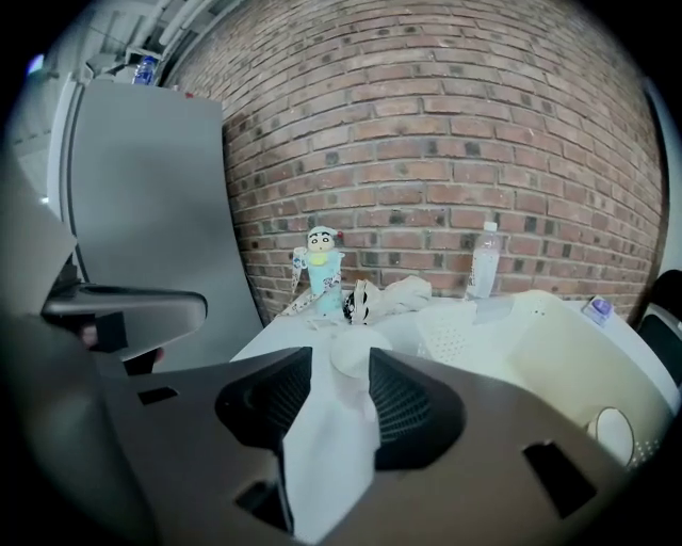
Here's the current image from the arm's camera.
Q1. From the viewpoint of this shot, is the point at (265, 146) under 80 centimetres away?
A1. yes

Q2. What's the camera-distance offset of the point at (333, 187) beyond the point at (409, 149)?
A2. 10.2 centimetres

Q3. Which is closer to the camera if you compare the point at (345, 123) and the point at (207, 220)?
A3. the point at (345, 123)

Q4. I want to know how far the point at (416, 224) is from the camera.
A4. 38.7 centimetres

